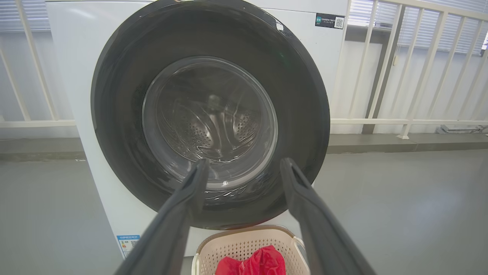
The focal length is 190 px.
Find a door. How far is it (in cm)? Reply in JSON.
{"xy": [114, 115], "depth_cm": 36.6}
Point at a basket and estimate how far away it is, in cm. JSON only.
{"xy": [244, 239], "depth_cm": 53.8}
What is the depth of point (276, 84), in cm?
34.7
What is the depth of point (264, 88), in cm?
37.0
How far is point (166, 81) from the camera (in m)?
0.39
